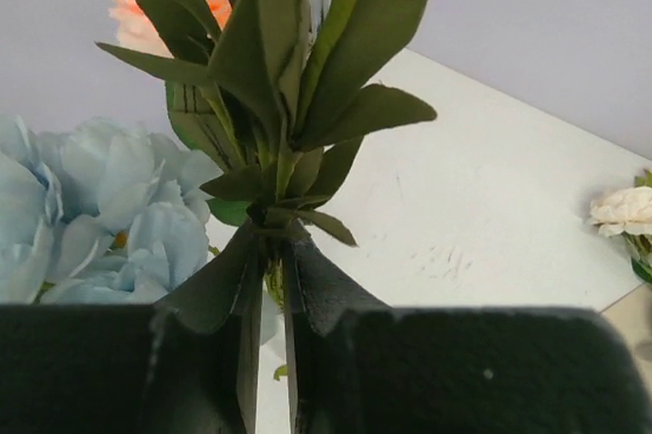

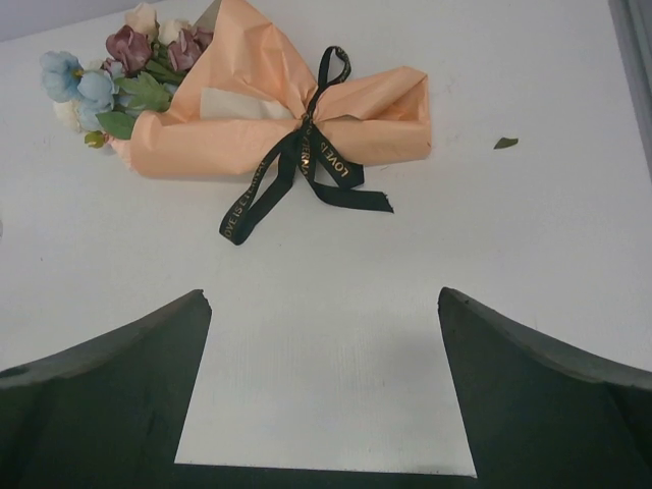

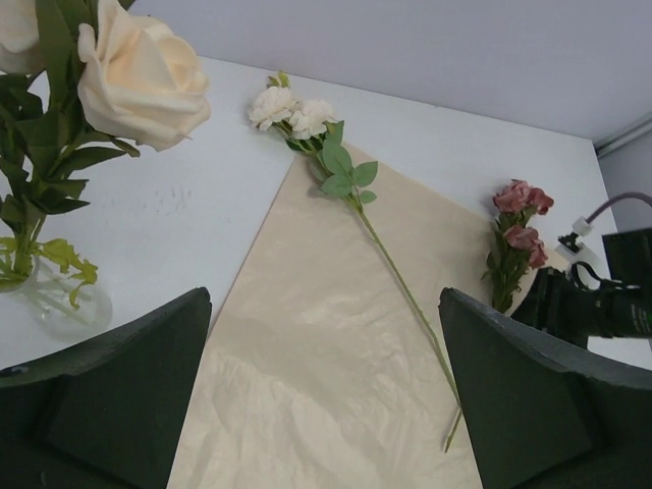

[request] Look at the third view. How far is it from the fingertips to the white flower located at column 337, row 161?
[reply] ~423 mm
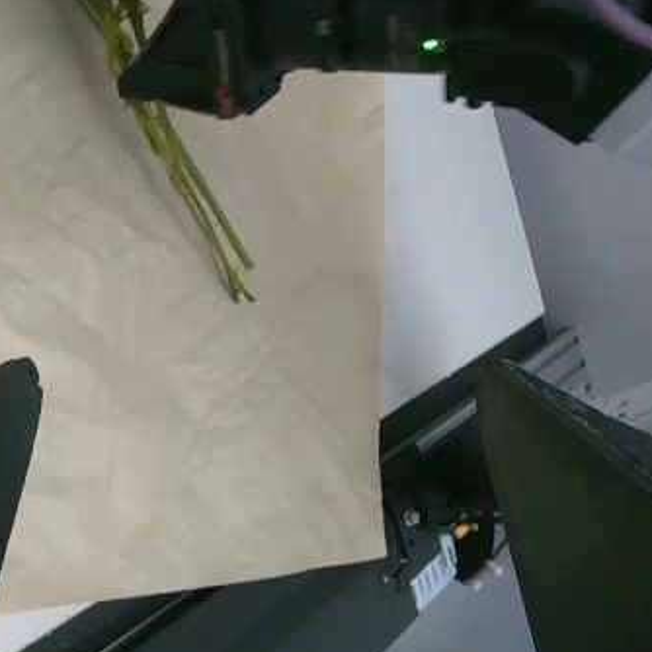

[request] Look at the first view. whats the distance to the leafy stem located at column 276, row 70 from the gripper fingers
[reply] ~66 mm
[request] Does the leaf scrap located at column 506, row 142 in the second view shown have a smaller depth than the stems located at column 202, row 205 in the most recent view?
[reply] yes
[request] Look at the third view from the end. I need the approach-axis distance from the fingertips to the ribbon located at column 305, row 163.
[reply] ~296 mm
